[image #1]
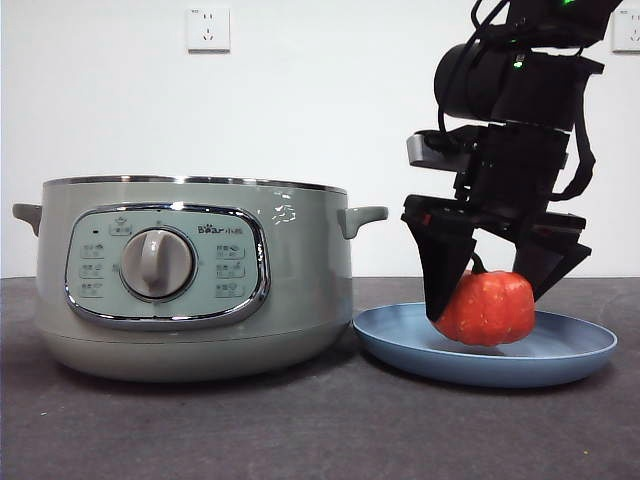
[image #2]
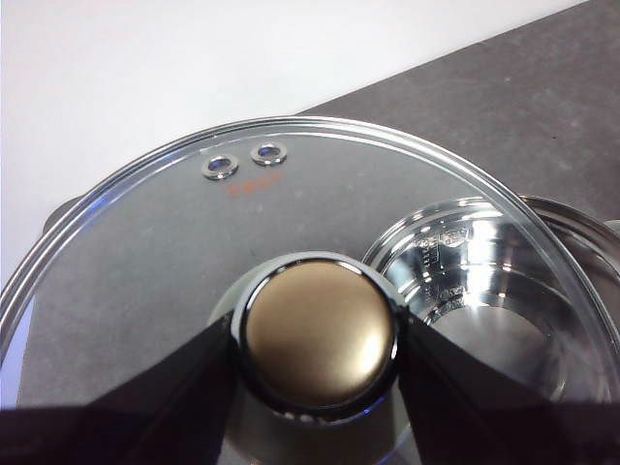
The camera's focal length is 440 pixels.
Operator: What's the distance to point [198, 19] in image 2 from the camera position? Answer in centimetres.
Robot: 66.5 centimeters
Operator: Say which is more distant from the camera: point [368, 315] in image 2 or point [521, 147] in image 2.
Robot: point [521, 147] in image 2
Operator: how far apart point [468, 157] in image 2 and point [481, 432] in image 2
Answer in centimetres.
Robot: 64.2 centimeters
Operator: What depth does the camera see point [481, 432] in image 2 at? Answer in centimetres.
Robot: 7.4 centimeters
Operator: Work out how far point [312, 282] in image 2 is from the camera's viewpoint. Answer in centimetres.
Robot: 11.1 centimeters
